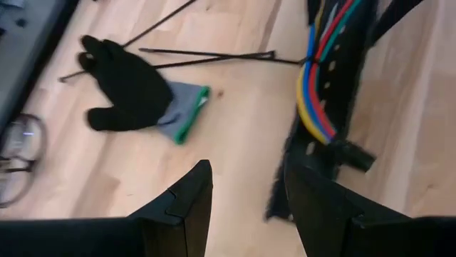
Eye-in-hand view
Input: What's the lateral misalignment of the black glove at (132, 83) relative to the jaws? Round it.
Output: Left: 6 inches.
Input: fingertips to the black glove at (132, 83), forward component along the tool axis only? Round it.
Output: 9 inches.
